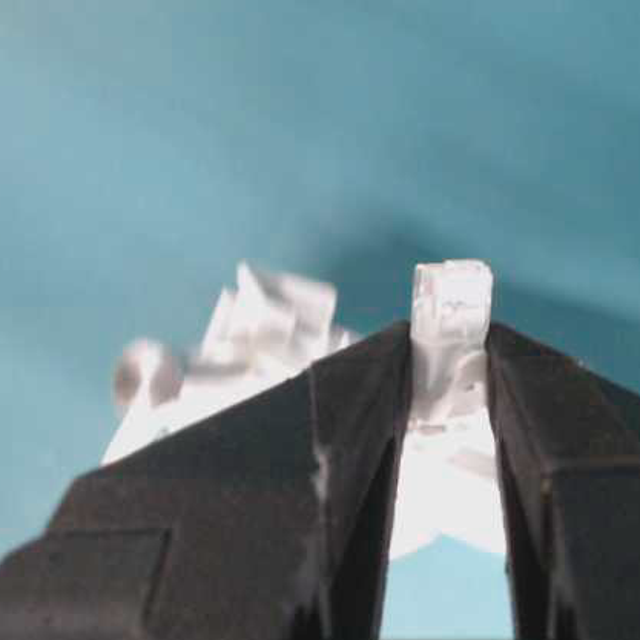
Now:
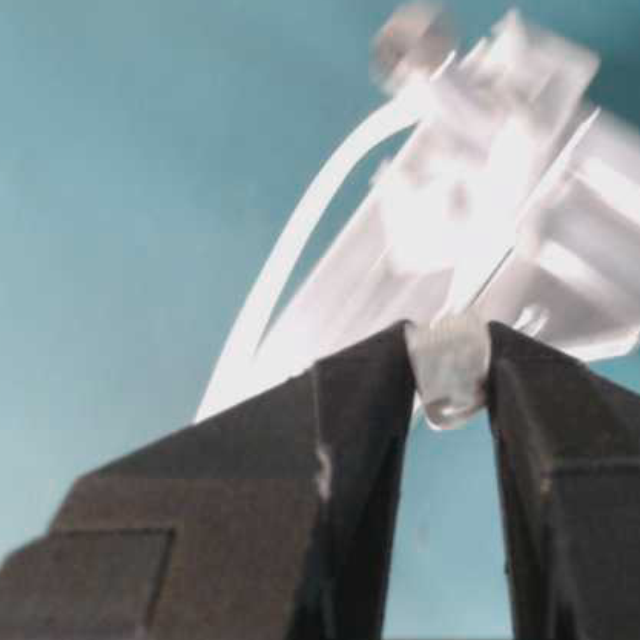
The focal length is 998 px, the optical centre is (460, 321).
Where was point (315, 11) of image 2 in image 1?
[66, 276]
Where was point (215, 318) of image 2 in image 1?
hidden
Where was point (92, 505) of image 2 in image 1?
on the gripper
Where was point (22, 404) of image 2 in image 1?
out of view
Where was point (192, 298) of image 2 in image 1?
hidden
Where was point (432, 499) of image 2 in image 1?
out of view
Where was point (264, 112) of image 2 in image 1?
[43, 384]
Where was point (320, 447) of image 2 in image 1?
on the gripper
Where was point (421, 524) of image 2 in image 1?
out of view
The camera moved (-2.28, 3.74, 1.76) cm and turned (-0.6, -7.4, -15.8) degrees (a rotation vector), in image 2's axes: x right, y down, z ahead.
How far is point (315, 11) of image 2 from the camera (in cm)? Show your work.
In image 1: (66, 276)
Lens distortion: small
Without the rotation = (66, 276) rotated by (0.6, 7.4, 15.8) degrees = (234, 183)
Parallax in y = 183 - 11 = 172 px
Pixels from centre = 183 - 321 = -138 px
Depth = (focal length * move down - pixels from centre * move ahead) / parallax = (998 * 3.74 - (-138) * 1.76) / 172 = (3732.52 - (-242.88)) / 172 = 3975.4 / 172 = 23.1 cm
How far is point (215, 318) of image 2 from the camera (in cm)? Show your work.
In image 1: hidden, so can't triangulate
Depth ~ 22.5 cm
